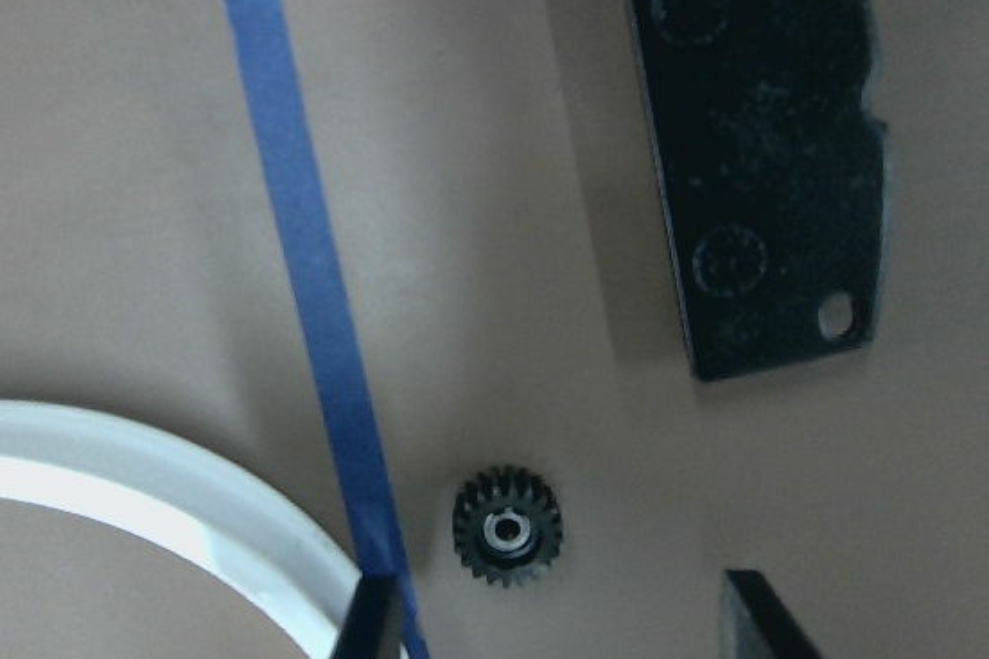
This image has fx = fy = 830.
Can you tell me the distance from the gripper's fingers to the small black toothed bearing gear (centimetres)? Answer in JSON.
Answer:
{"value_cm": 2.1}
